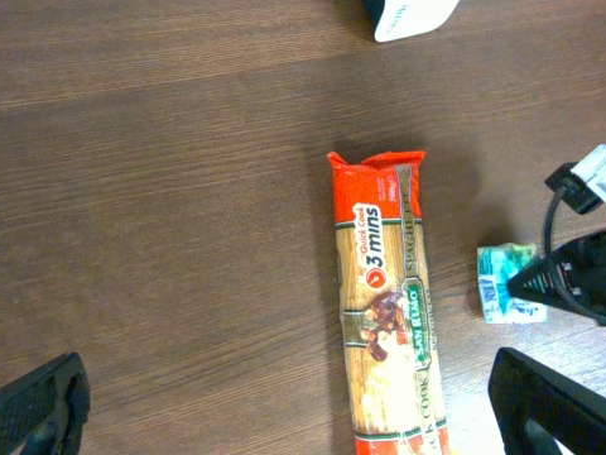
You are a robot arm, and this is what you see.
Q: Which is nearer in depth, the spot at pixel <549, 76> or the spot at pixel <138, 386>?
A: The spot at pixel <138, 386>.
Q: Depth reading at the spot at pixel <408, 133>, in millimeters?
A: ~428 mm.
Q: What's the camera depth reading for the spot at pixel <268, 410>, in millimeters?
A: ~356 mm.
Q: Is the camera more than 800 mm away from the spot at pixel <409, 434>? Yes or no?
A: No.
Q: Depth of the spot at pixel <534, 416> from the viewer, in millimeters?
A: ~80 mm.
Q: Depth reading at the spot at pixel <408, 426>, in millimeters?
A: ~344 mm.
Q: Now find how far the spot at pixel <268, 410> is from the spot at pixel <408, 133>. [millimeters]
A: ~301 mm.
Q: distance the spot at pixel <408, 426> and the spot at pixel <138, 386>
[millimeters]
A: ~229 mm.
